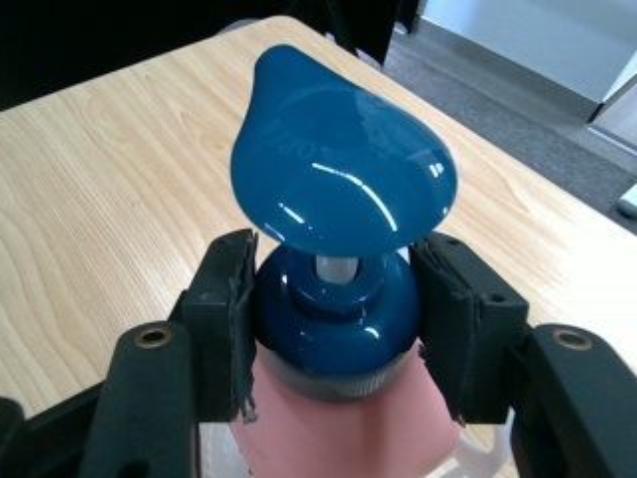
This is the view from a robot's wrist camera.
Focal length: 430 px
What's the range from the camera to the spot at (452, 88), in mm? 1568 mm.
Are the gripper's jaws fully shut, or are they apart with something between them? Apart, around the blue collar
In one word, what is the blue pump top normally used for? Dispensing
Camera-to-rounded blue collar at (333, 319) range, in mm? 73 mm.
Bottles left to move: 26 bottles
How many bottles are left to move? There are 26 bottles left to move.
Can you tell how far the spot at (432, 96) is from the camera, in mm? 1533 mm.
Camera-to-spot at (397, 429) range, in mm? 91 mm.
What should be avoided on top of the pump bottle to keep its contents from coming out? Pressing down on the head
